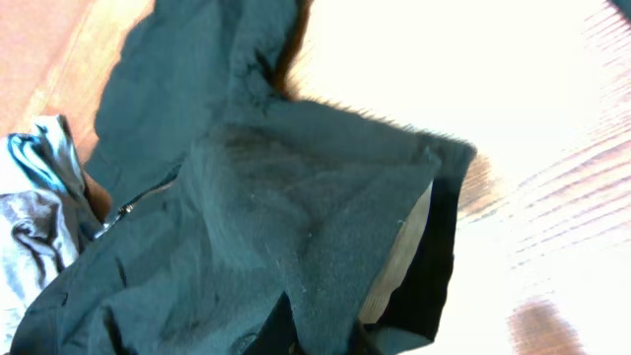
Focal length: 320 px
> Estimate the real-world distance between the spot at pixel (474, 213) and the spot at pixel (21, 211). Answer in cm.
roughly 60.4 cm
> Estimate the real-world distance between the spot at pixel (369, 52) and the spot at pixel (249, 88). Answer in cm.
roughly 14.0 cm
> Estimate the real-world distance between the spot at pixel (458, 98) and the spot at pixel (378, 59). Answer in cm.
roughly 8.7 cm
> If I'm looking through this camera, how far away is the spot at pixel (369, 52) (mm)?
Depth: 323 mm.
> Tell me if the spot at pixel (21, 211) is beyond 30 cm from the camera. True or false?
True
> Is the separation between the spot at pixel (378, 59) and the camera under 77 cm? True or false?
True
